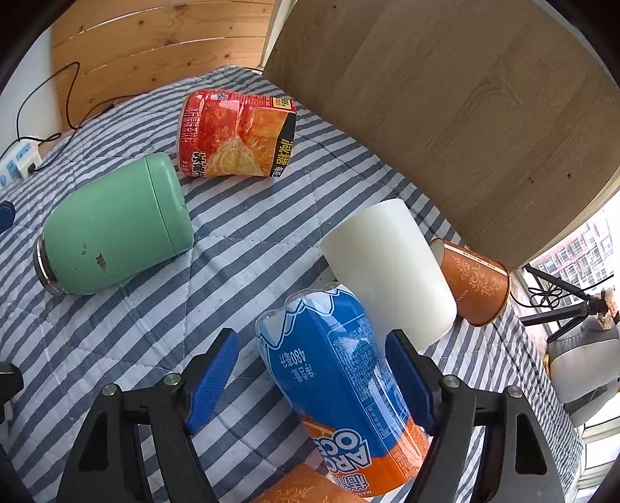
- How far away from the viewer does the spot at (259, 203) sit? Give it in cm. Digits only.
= 21
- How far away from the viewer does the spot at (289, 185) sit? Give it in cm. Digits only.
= 23
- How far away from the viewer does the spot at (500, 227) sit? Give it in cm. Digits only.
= 24
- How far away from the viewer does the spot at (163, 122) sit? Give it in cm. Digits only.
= 23
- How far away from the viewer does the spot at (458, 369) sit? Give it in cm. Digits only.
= 19
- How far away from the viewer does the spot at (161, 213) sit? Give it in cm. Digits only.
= 12
